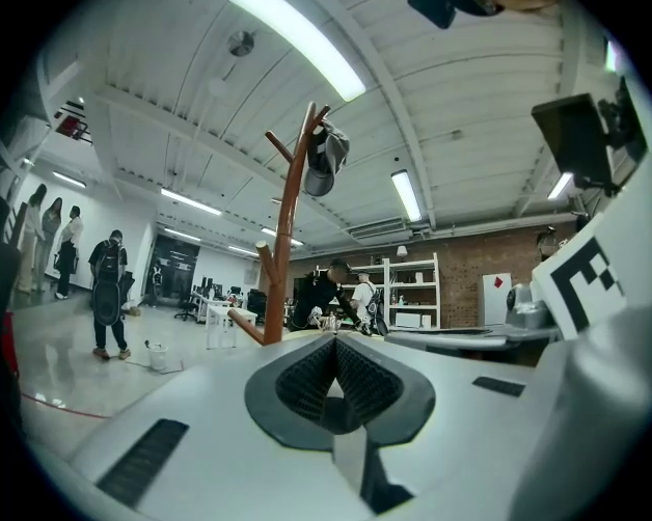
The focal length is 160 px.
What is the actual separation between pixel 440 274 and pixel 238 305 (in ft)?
17.47

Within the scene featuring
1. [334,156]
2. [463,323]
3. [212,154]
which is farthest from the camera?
[463,323]

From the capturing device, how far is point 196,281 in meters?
4.07

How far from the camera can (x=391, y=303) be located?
8.997 ft

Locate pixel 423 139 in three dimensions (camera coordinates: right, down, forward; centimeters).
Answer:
(105.0, -132.3, 128.6)

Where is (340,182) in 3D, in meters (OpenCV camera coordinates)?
(0.206, -1.173, 2.190)

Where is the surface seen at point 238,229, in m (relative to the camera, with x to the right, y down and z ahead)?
(-2.485, -0.868, 4.083)

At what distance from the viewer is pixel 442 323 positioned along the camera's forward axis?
8.090ft

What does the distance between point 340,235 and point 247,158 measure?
2641mm

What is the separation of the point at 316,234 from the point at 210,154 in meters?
2.81

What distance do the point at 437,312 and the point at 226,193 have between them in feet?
13.97

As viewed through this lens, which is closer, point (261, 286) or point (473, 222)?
point (473, 222)

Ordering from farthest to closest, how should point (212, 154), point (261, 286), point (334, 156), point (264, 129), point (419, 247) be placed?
point (261, 286), point (419, 247), point (212, 154), point (264, 129), point (334, 156)

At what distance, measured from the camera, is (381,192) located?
2.28 metres

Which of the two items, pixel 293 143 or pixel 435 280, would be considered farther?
pixel 435 280

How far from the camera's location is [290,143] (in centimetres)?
158.3

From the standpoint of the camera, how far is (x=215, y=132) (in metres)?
1.33

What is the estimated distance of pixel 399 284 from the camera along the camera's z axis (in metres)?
2.67

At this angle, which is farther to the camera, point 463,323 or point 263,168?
point 463,323

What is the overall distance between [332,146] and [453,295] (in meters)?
3.38

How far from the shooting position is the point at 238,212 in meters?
3.26

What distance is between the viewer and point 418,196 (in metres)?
2.21

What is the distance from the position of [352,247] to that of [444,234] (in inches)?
85.91
